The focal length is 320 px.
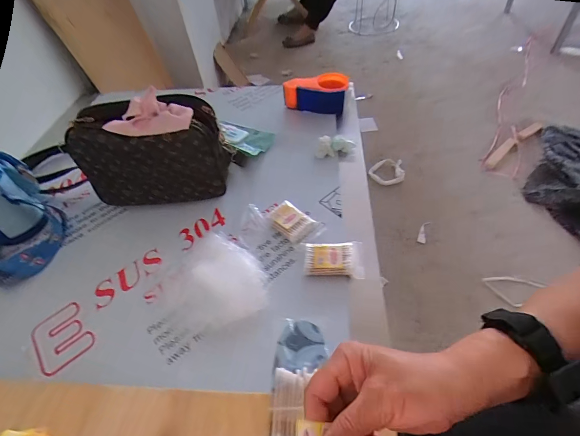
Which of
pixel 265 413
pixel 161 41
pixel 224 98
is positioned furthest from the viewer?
pixel 161 41

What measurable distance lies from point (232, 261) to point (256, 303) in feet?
0.262

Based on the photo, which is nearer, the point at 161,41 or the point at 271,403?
the point at 271,403

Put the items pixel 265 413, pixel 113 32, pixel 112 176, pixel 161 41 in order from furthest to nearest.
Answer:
1. pixel 161 41
2. pixel 113 32
3. pixel 112 176
4. pixel 265 413

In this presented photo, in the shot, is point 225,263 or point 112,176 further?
point 112,176

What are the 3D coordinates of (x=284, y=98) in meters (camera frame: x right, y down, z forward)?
(-0.013, -0.304, 0.810)

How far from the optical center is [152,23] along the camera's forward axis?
1.278 meters

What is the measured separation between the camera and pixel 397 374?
227 millimetres

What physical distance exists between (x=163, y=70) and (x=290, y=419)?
1.385 meters

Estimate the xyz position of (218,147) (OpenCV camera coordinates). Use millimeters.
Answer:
(-123, -121, 553)

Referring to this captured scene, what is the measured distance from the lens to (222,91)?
888mm

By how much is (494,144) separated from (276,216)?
1241 millimetres

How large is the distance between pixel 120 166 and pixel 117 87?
0.911 metres

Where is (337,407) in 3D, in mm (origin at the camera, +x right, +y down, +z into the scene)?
(38, 152, 257)

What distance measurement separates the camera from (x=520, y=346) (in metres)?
0.236

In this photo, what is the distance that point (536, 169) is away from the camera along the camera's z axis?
1182 millimetres

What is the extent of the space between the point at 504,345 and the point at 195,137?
1.503 feet

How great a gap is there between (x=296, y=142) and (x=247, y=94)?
28.1 cm

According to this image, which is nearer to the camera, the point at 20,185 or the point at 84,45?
the point at 20,185

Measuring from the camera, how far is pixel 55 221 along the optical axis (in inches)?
22.54

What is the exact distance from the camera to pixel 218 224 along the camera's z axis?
0.569 m

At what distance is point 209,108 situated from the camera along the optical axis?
547 millimetres

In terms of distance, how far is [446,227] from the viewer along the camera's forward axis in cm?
107.5
